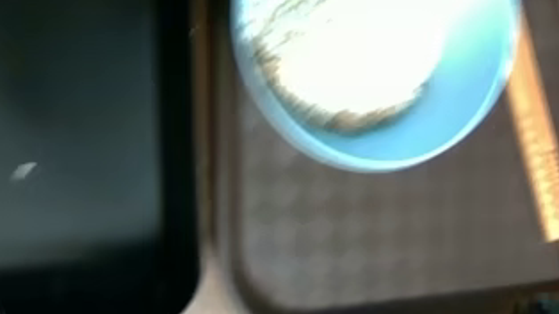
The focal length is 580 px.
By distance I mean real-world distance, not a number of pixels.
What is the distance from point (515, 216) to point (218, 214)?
16.0cm

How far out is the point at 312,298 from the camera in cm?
27.6

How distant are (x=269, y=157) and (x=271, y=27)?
0.192 ft

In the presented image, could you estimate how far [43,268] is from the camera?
0.234 meters

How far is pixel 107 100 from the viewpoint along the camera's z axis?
0.235 m

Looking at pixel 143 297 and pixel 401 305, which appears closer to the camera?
pixel 143 297

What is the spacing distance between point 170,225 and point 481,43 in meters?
0.155

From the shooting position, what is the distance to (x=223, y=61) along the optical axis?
9.74 inches

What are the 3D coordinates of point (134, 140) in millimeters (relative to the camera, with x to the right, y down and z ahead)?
(-61, -7, 240)

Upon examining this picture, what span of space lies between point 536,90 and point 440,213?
3.30 inches

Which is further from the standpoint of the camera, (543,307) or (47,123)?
(47,123)

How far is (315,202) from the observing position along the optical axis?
271 millimetres

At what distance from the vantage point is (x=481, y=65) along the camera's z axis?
249 millimetres

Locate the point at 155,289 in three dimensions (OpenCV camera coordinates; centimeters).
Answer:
(-5.1, 5.5, 24.1)

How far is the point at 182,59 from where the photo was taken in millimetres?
232

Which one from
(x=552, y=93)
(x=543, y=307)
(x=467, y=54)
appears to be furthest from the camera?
(x=552, y=93)

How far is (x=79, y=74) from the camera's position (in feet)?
0.756

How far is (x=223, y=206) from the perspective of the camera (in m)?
0.253

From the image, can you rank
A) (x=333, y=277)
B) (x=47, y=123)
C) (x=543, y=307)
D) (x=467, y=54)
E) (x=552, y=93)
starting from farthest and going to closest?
(x=552, y=93)
(x=333, y=277)
(x=467, y=54)
(x=47, y=123)
(x=543, y=307)

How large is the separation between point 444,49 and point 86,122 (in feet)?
0.529

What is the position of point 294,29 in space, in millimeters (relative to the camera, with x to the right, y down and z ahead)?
(6, -54, 244)

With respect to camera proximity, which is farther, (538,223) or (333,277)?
(538,223)

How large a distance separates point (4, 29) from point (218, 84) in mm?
88
